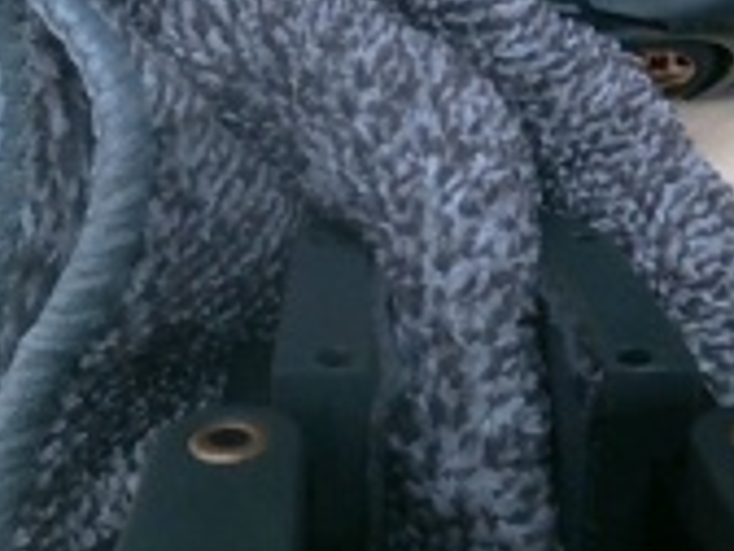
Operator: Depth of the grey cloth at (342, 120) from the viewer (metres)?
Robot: 0.084 m
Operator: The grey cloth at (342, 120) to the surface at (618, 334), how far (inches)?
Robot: 1.2 in
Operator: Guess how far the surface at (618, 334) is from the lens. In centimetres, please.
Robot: 7.1 cm
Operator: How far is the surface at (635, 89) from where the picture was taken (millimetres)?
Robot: 95 mm
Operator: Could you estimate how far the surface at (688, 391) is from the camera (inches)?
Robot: 2.7 in
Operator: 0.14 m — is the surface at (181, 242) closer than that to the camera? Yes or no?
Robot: Yes
